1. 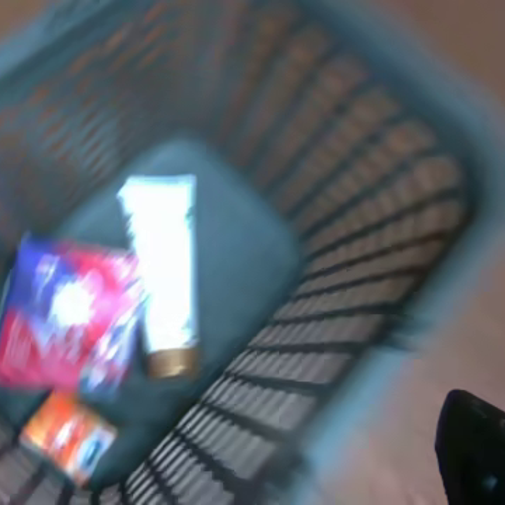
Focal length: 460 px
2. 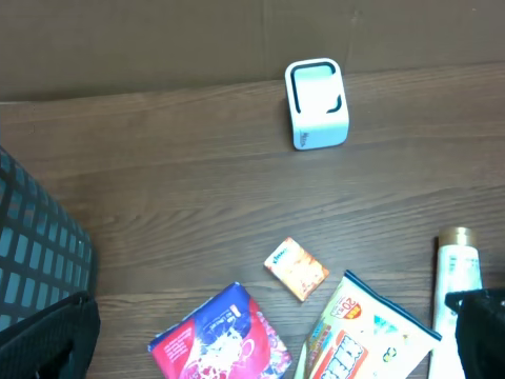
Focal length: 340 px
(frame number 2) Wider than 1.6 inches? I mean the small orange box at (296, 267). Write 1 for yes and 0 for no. 1
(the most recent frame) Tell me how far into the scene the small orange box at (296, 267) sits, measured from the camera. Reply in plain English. The small orange box at (296, 267) sits about 18.4 inches away.
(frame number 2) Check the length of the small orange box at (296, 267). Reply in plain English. I'd put the small orange box at (296, 267) at 3.0 inches.
